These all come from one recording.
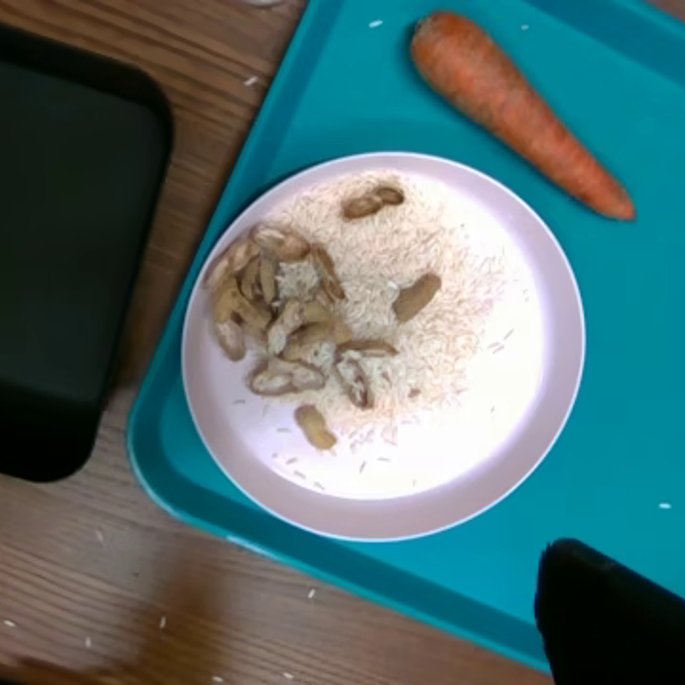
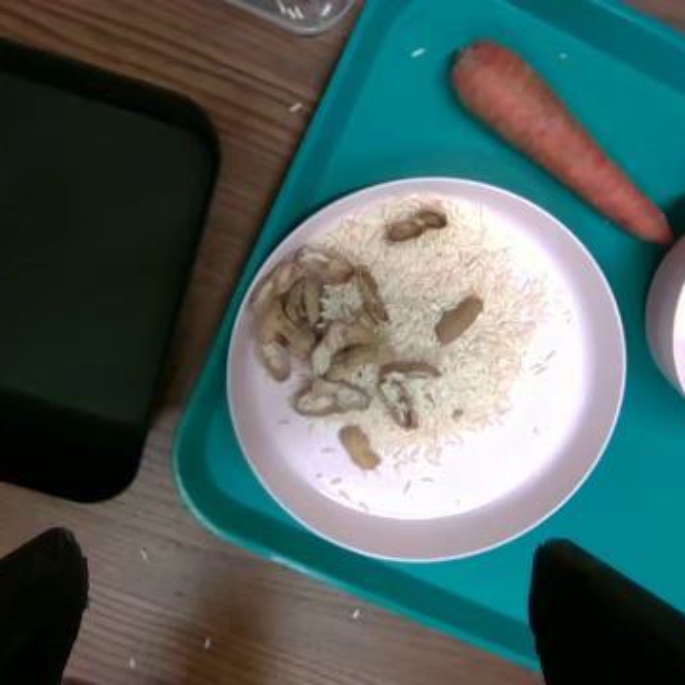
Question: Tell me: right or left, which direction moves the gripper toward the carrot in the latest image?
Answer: Right.

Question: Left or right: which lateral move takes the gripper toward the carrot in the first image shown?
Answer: Right.

